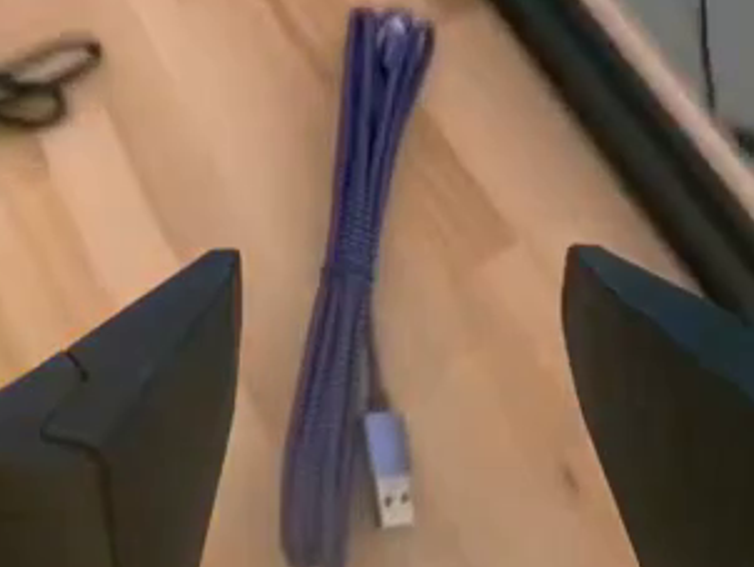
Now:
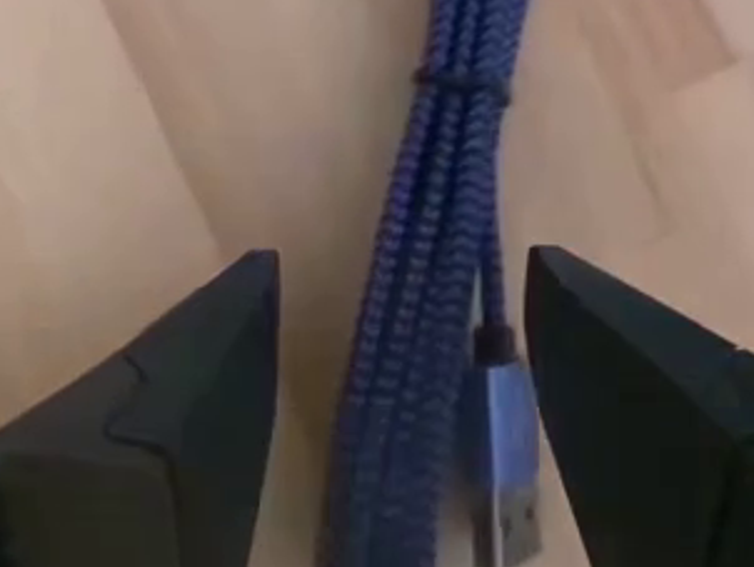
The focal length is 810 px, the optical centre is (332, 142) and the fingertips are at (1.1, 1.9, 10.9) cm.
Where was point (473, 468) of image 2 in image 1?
[365, 468]
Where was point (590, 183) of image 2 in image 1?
[432, 319]
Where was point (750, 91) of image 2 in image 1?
[527, 256]
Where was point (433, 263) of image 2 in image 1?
[336, 365]
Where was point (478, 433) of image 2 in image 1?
[365, 449]
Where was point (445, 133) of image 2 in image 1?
[338, 298]
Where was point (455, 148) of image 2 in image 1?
[344, 305]
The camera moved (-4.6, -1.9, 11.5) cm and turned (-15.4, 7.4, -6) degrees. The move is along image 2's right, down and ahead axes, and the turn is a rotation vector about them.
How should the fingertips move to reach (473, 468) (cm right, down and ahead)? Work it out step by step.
Match in image 1: (365, 468)
Lens distortion: small
Corrected for the turn = (365, 468) rotated by (15.4, -7.4, 6) degrees = (240, 232)
Disparity in y = 232 - 468 = -236 px
Pixels from centre = 232 - 142 = 90 px
Depth = (focal length * move down - pixels from centre * move ahead) / disparity = (810 * (-1.9) - 90 * 11.5) / (-236) = (-1539 - 1035) / (-236) = -2574 / (-236) = 10.9 cm
Right of the camera = (x - centre x) * depth / focal length = (473 - 332) * 10.9 / 810 = 1.9 cm
Down from the camera = (y - centre y) * depth / focal length = (468 - 142) * 10.9 / 810 = 4.4 cm
Offset = (right, down, depth) - fingertips = (1.9, 4.4, 10.9) - (1.1, 1.9, 10.9) = (0.8, 2.5, 0.0) cm
Between the fingers? no
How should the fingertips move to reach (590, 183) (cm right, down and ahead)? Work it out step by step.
Match in image 1: (432, 319)
Lens distortion: small
Corrected for the turn = (432, 319) rotated by (15.4, -7.4, 6) degrees = (318, 102)
Disparity in x = 318 - 590 = -272 px
Pixels from centre = 318 - 332 = -14 px
Depth = (focal length * move right - pixels from centre * move ahead) / disparity = (810 * (-4.6) - (-14) * 11.5) / (-272) = (-3726 - (-161)) / (-272) = -3565 / (-272) = 13.1 cm
Right of the camera = (x - centre x) * depth / focal length = (590 - 332) * 13.1 / 810 = 4.2 cm
Down from the camera = (y - centre y) * depth / focal length = (183 - 142) * 13.1 / 810 = 0.7 cm
Offset = (right, down, depth) - fingertips = (4.2, 0.7, 13.1) - (1.1, 1.9, 10.9) = (3.1, -1.2, 2.2) cm
Between the fingers? no
